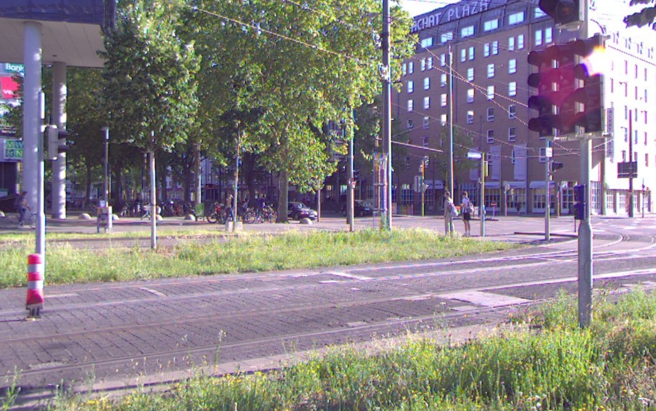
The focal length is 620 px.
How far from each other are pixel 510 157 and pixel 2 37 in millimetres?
61105

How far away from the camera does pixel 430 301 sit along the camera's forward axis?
9.57m

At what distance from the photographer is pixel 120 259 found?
1348 cm

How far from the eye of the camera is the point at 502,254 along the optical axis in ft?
55.7

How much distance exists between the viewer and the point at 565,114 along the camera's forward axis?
7.35 meters

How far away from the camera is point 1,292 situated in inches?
384

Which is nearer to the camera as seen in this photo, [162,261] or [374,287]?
[374,287]

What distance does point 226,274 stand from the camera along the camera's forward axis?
40.6 ft

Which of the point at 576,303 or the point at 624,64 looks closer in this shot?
the point at 576,303

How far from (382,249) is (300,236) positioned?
4058 mm

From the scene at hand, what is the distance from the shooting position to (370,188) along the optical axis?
23.6m

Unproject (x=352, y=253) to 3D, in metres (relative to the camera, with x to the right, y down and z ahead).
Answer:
(0.61, 1.20, 16.05)

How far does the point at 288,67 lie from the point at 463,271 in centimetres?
2409

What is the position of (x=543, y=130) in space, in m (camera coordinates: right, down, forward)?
(2.68, -0.90, 7.80)

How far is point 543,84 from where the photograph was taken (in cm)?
772

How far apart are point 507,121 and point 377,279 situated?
2836 inches

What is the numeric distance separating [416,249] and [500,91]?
67.0 m

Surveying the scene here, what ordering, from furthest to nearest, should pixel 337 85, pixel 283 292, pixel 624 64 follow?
1. pixel 624 64
2. pixel 337 85
3. pixel 283 292

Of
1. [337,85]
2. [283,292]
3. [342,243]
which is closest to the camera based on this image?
[283,292]

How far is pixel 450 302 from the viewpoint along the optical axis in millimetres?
9489

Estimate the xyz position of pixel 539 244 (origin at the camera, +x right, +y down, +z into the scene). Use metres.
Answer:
(6.91, 1.21, 20.56)

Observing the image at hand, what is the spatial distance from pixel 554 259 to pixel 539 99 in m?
9.10

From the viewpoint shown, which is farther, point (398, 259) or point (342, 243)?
point (342, 243)
